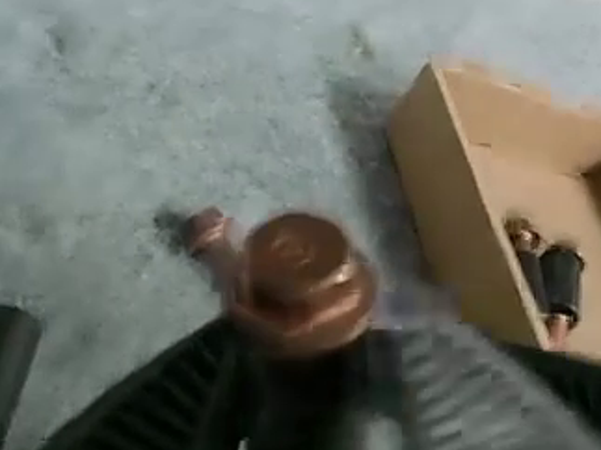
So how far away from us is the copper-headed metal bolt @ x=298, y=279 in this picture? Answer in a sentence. The camera sees the copper-headed metal bolt @ x=298, y=279 at a depth of 11.1cm.
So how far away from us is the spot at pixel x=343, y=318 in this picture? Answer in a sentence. The camera sees the spot at pixel x=343, y=318 at a depth of 11.5cm.
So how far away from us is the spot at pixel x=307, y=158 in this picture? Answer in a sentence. The camera sees the spot at pixel x=307, y=158 at a depth of 32.5cm.
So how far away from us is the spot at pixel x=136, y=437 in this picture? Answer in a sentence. The camera sees the spot at pixel x=136, y=437 at a depth of 10.2cm.
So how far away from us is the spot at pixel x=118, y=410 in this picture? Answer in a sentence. The camera sees the spot at pixel x=118, y=410 at a depth of 10.6cm.
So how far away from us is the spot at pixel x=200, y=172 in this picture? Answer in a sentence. The camera sees the spot at pixel x=200, y=172 at a depth of 29.0cm.
